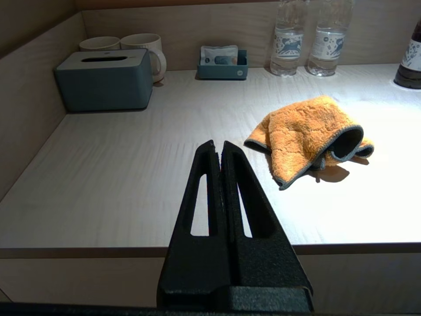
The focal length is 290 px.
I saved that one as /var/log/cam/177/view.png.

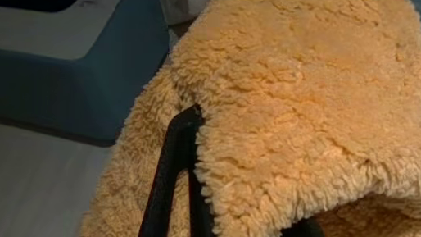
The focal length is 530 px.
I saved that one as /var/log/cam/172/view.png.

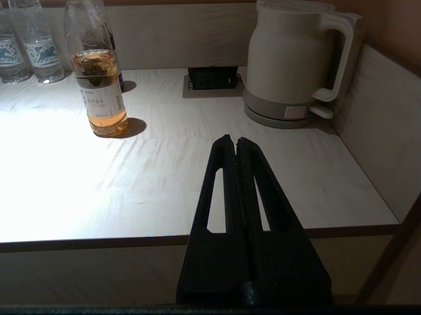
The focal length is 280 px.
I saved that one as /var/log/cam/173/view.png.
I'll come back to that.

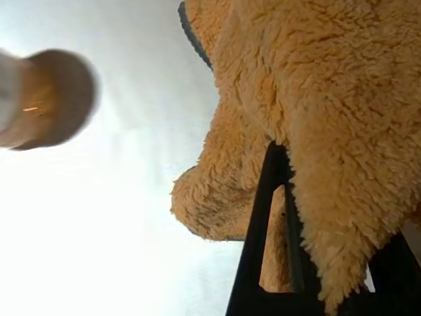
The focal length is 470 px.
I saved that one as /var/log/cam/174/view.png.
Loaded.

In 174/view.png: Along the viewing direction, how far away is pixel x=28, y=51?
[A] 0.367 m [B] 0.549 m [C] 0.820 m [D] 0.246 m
A
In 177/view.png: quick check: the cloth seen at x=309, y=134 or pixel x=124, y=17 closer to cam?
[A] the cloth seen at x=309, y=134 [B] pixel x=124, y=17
A
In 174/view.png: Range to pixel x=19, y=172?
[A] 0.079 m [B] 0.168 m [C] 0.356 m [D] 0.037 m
C
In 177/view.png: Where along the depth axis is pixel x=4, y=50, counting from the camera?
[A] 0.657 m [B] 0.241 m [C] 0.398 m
C
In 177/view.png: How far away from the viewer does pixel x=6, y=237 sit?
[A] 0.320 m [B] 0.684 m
A
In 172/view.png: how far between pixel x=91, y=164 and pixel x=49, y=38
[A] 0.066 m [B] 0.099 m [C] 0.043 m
B
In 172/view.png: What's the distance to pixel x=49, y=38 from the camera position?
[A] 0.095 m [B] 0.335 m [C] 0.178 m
B
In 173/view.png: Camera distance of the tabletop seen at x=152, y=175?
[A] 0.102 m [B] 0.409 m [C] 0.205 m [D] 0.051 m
B
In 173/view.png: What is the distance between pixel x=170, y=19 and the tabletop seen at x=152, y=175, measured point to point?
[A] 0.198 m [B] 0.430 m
B
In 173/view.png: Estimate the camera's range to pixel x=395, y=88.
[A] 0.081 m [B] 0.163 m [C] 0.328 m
C
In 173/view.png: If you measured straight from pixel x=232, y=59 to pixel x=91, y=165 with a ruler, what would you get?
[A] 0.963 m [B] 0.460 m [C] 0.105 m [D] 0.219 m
B
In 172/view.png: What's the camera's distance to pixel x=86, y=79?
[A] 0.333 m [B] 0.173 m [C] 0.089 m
A
